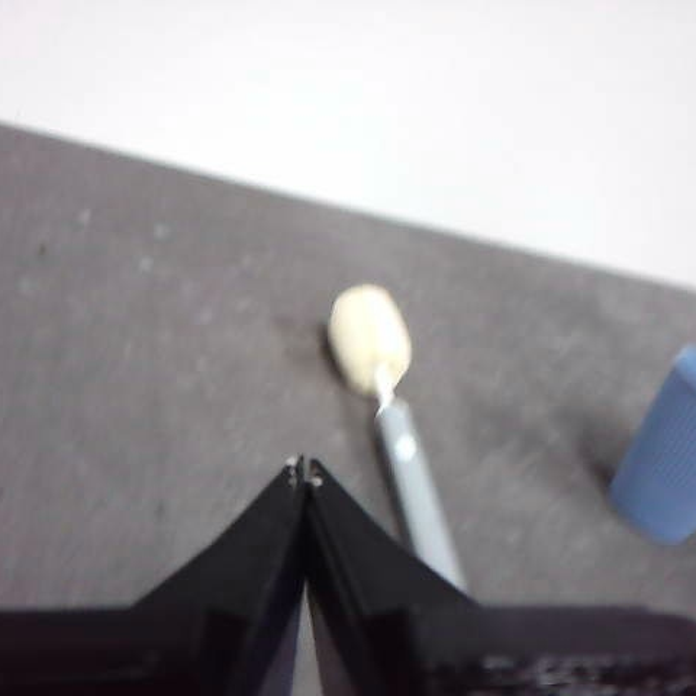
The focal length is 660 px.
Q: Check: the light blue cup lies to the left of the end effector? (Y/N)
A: N
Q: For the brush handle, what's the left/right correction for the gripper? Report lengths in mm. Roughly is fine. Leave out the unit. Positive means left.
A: -64
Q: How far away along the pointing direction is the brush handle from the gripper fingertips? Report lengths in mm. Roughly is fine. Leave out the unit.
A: 184
